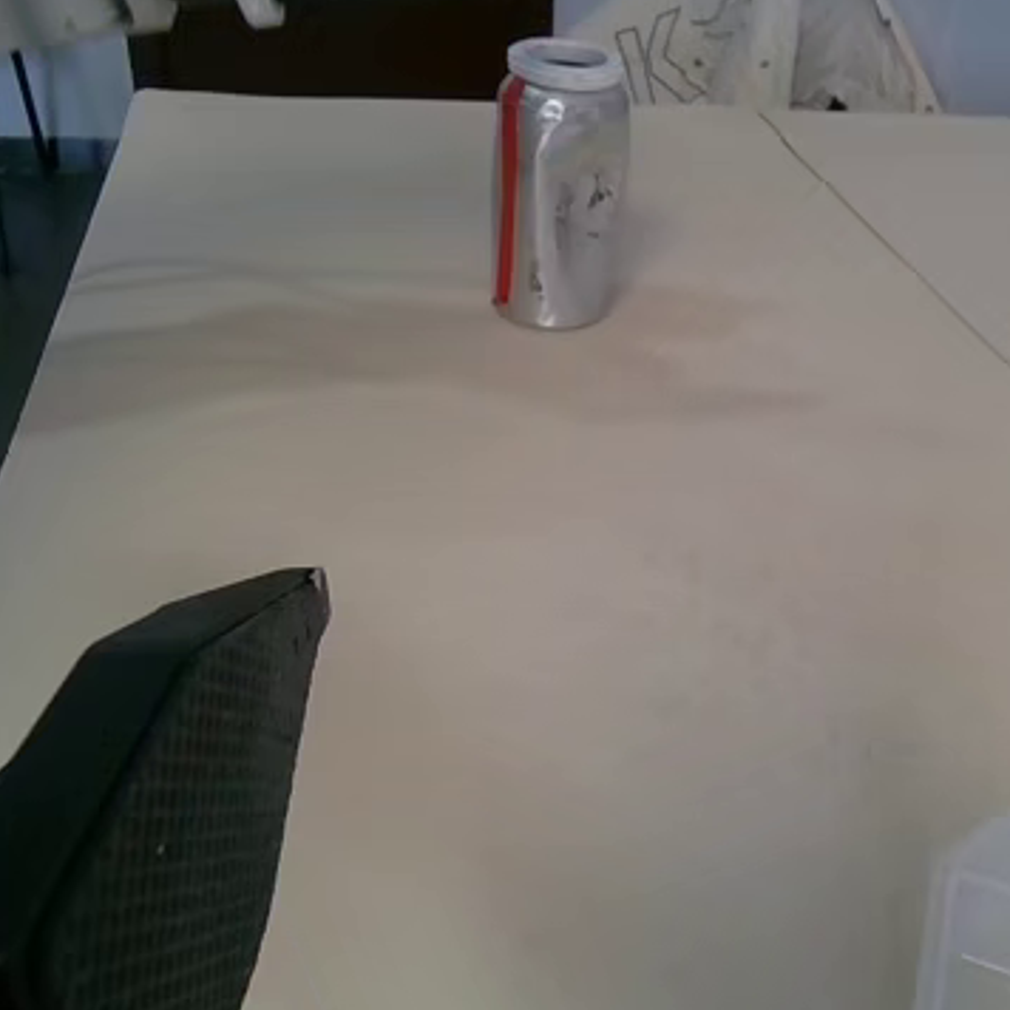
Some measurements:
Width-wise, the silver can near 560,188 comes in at 5.1cm.
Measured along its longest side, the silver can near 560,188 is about 11.3cm.
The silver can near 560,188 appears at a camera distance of 42.5cm.
